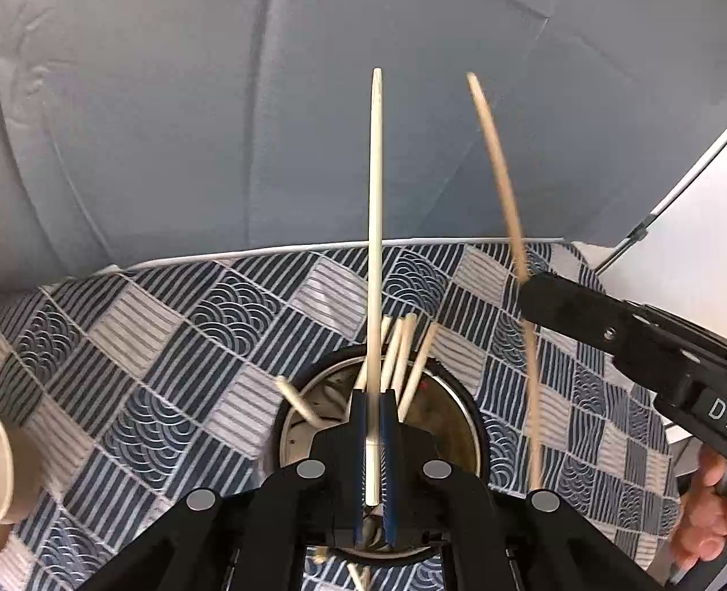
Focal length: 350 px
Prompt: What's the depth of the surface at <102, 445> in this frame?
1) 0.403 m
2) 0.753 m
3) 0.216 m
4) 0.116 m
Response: 3) 0.216 m

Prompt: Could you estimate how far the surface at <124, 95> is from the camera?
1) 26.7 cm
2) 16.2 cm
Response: 2) 16.2 cm

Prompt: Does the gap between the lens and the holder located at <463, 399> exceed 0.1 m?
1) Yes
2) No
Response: 1) Yes

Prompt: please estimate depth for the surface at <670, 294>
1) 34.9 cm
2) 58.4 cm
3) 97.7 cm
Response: 2) 58.4 cm

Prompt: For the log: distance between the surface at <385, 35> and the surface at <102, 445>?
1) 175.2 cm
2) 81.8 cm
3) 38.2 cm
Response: 3) 38.2 cm

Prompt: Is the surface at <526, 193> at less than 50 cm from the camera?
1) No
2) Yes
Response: 2) Yes

